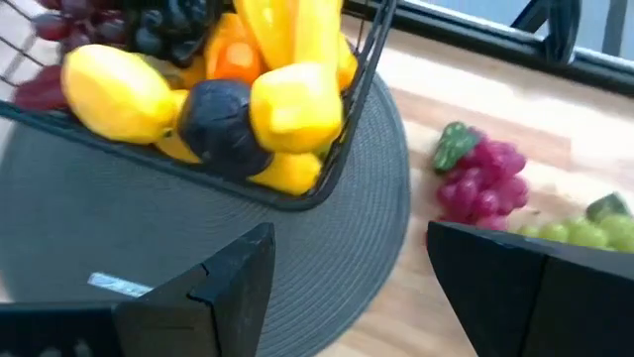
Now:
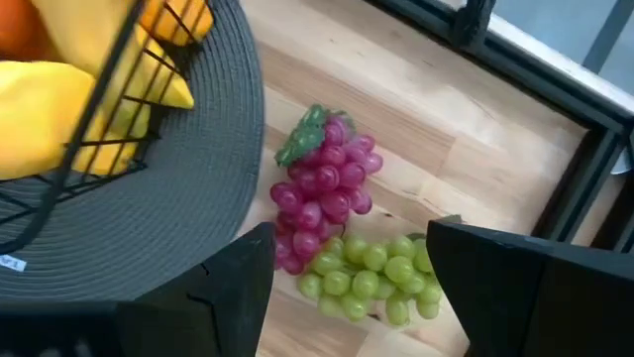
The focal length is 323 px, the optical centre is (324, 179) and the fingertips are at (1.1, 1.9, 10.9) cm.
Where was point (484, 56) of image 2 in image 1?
[578, 68]
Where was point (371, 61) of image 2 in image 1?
[479, 89]
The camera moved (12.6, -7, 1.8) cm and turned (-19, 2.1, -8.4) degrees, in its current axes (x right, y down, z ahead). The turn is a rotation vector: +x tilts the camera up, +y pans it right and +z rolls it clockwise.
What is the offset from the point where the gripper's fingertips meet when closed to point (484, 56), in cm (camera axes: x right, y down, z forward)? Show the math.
In image 1: (578, 68)
Lens distortion: small
With the camera's turn undone = (578, 68) rotated by (19, -2.1, 8.4) degrees = (623, -19)
Shift in x = 623 - 484 = 139 px
Pixels from centre = 623 - 324 = 299 px
Depth = (focal length * move right - pixels from centre * move ahead) / shift = (323 * 12.6 - 299 * 1.8) / 139 = (4069.8 - 538.2) / 139 = 3531.6 / 139 = 25.4 cm
Right of the camera ≈ 12.8 cm
Down from the camera ≈ -9.8 cm
From the fingertips = (right, down, depth) - fingertips = (12.8, -9.8, 25.4) - (1.1, 1.9, 10.9) = (11.7, -11.7, 14.5) cm
If I closed now, would that point be between the fingertips? no
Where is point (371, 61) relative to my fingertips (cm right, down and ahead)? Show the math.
In image 1: (479, 89)
Lens distortion: small
With the camera's turn undone = (479, 89) rotated by (19, -2.1, 8.4) degrees = (508, -12)
Shift in x = 508 - 371 = 137 px
Pixels from centre = 508 - 324 = 184 px
Depth = (focal length * move right - pixels from centre * move ahead) / shift = (323 * 12.6 - 184 * 1.8) / 137 = (4069.8 - 331.2) / 137 = 3738.6 / 137 = 27.3 cm
Right of the camera = (x - centre x) * depth / focal length = (371 - 324) * 27.3 / 323 = 4.0 cm
Down from the camera = (y - centre y) * depth / focal length = (61 - 179) * 27.3 / 323 = -10.0 cm
From the fingertips = (right, down, depth) - fingertips = (4.0, -10.0, 27.3) - (1.1, 1.9, 10.9) = (2.9, -11.9, 16.4) cm
If I closed now, would that point be between the fingertips? no
